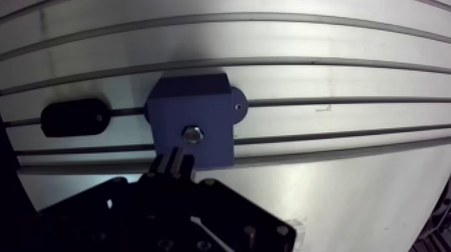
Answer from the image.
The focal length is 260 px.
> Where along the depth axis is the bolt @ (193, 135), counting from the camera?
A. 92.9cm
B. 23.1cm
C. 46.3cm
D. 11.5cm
B.
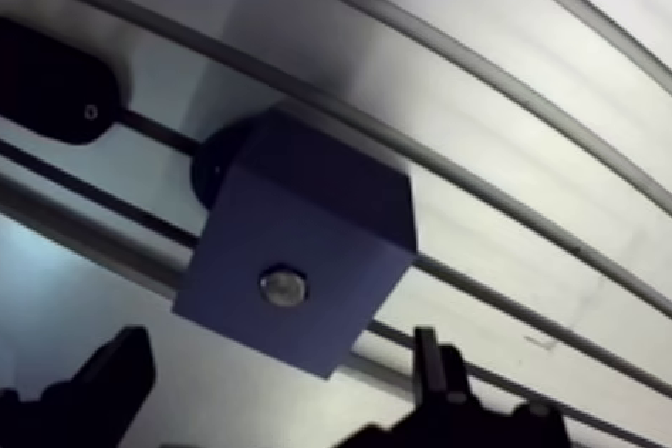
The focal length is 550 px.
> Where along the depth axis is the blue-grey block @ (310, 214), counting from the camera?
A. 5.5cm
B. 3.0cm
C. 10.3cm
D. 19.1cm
D.
